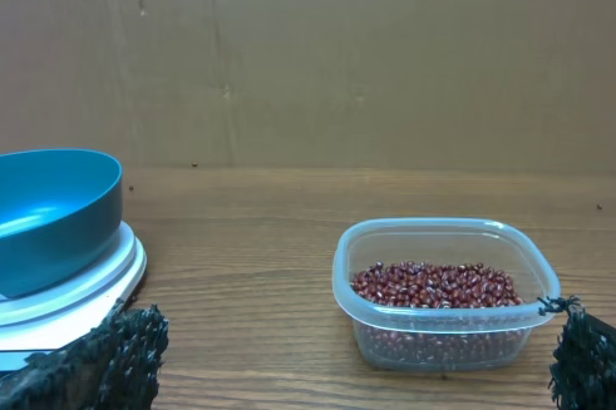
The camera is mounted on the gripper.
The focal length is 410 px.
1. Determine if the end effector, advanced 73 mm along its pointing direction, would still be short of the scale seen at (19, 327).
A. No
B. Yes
B
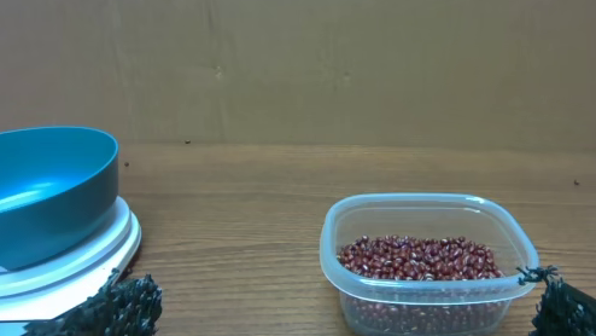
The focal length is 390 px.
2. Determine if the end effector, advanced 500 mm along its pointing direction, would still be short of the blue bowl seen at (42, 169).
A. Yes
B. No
B
